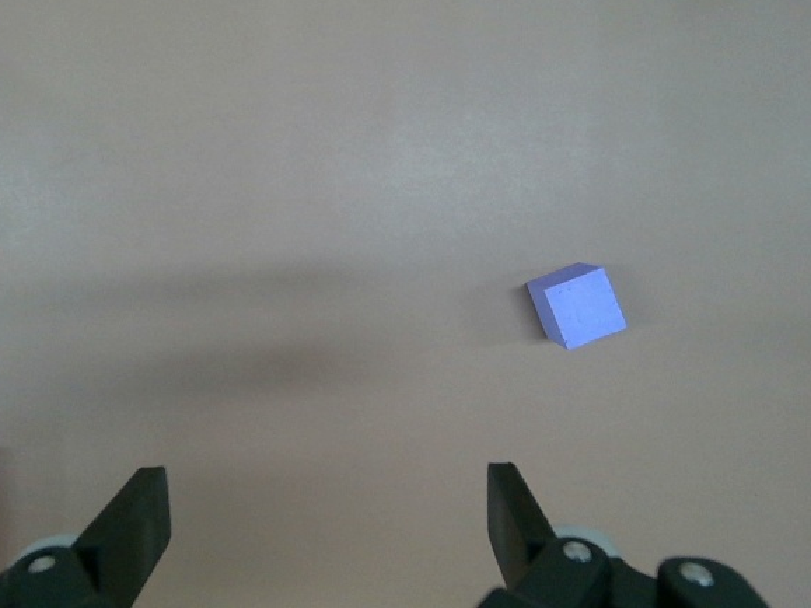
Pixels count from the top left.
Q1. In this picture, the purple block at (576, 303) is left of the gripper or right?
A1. It's right for the purple block at (576, 303).

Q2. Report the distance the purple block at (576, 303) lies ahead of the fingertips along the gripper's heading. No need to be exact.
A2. 0.33 m forward.

